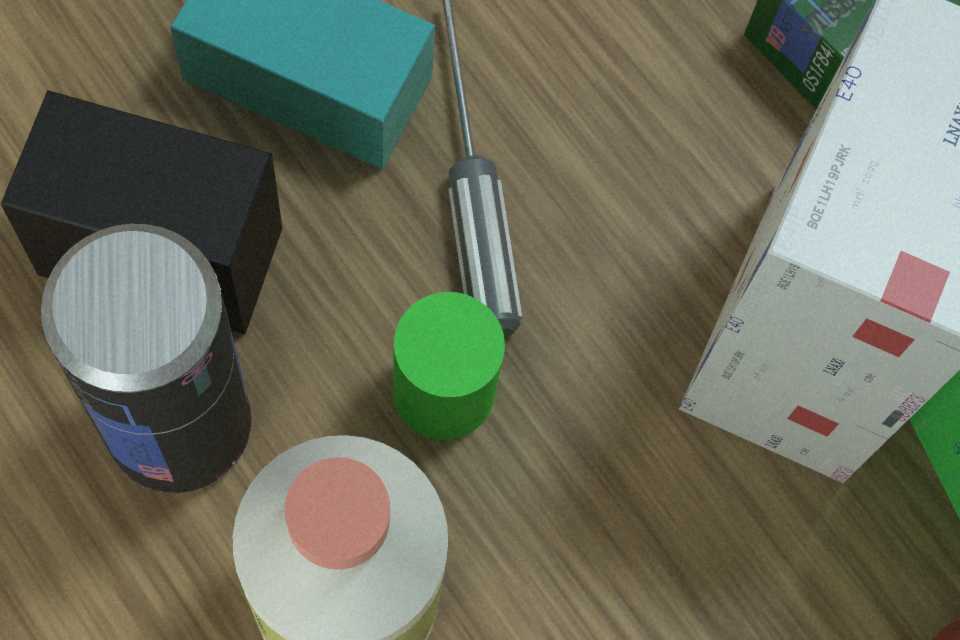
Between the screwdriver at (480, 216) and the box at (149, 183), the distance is 12.7 centimeters.
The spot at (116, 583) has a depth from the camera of 62.2 centimeters.
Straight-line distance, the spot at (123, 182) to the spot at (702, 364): 21.1 centimeters.
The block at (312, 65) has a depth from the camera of 64.5 centimeters.
